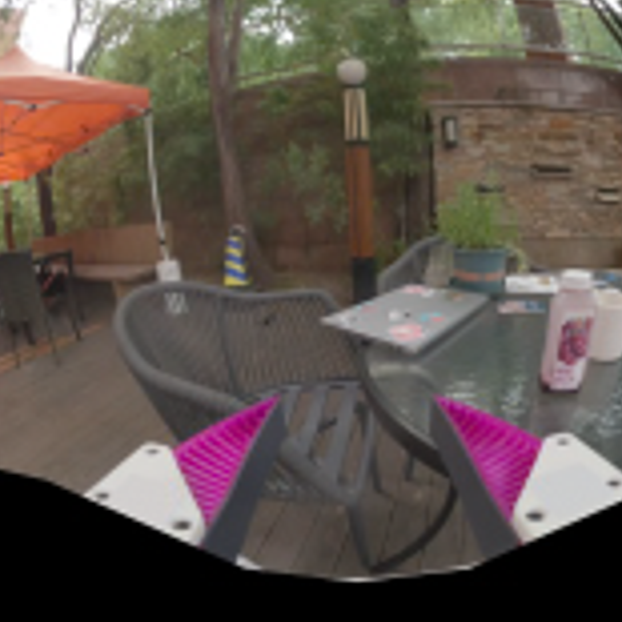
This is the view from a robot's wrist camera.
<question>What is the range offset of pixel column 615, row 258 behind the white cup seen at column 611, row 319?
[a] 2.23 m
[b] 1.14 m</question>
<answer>a</answer>
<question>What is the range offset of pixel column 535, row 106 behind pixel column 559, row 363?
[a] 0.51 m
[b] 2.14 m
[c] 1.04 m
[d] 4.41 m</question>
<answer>b</answer>
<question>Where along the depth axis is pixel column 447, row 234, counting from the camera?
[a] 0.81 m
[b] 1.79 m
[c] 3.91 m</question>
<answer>a</answer>
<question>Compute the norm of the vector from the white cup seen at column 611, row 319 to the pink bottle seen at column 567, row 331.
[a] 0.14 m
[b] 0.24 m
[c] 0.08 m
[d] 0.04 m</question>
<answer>a</answer>
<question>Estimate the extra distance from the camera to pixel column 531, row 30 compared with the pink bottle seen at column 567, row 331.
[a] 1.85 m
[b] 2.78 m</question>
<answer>a</answer>
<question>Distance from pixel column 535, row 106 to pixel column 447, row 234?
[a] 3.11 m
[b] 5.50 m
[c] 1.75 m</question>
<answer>a</answer>
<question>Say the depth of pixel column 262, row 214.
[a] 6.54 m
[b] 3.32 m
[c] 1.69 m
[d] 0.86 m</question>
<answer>b</answer>
